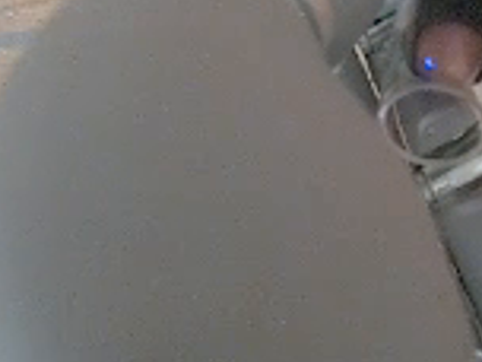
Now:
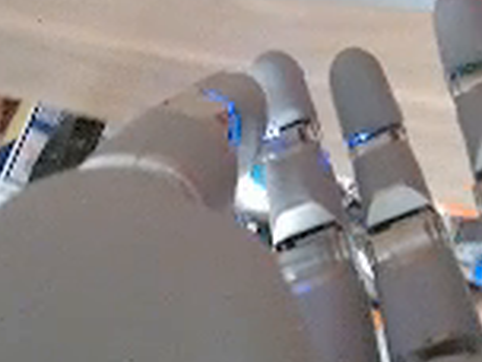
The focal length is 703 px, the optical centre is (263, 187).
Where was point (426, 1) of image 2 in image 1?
out of view
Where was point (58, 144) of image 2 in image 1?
hidden
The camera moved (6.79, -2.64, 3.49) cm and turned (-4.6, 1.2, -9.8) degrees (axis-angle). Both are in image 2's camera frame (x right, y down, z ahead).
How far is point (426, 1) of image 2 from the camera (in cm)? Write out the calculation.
Match in image 1: out of view, so can't triangulate
Depth by eye ~ 32.1 cm
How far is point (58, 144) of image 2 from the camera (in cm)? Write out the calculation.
Match in image 1: hidden, so can't triangulate
Depth by eye ~ 102.1 cm
